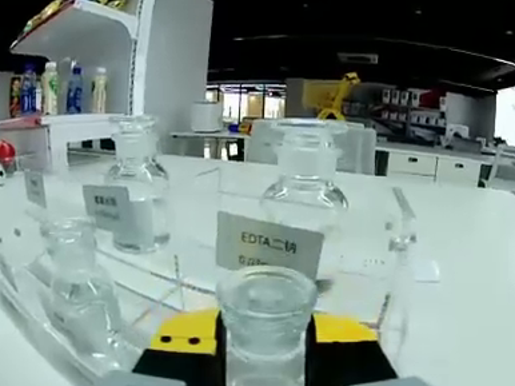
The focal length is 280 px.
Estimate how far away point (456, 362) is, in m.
0.138
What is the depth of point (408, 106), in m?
4.639
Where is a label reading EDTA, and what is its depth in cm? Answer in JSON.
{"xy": [268, 246], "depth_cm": 12.4}
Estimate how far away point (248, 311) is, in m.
0.087
